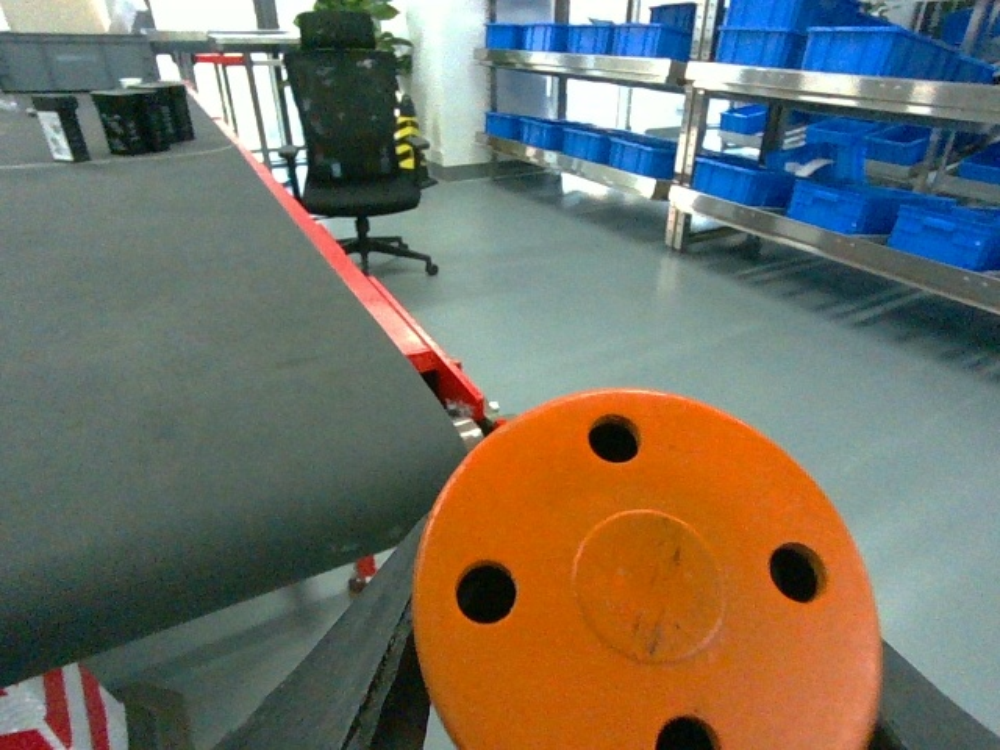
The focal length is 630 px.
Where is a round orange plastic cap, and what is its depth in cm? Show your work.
Pixel: (641, 582)
Edge pixels: (416, 570), (863, 570)
Apparent size = 863 - 416 = 447 px
Real size ~ 4.7 cm
Depth = focal length * real size / apparent size = 630 * 4.7 / 447 = 6.6 cm
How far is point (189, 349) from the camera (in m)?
0.626
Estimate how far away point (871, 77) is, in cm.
223.2
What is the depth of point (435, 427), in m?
0.524
